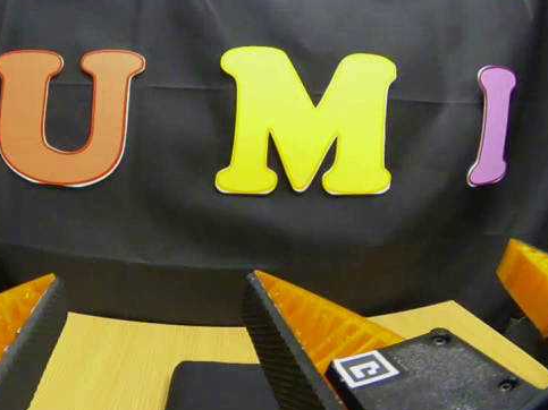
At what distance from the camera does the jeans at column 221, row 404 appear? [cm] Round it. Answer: 49 centimetres.
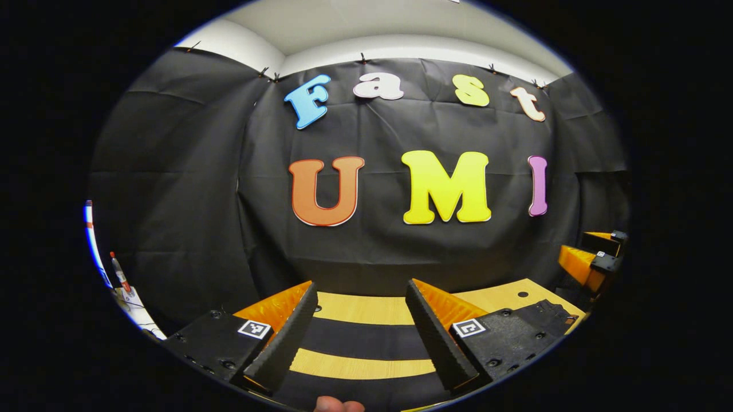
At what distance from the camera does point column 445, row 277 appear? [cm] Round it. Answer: 66 centimetres.
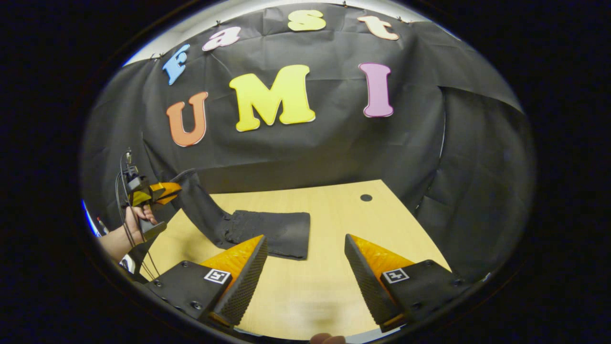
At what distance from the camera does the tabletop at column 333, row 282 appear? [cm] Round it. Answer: 29 centimetres.
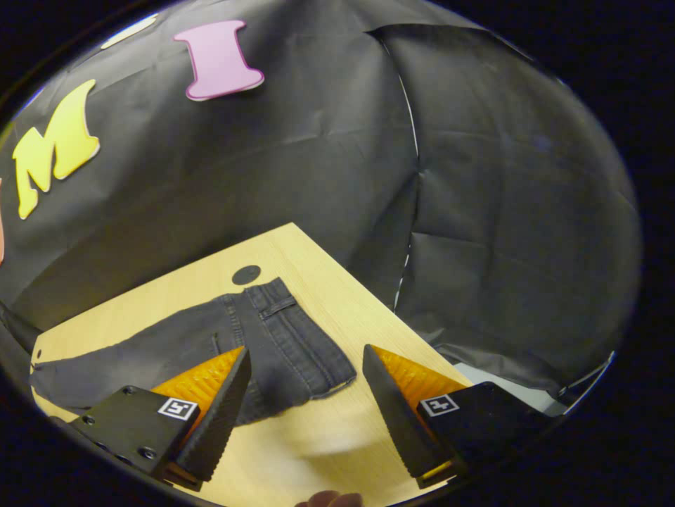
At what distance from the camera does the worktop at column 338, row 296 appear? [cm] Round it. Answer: 27 centimetres.
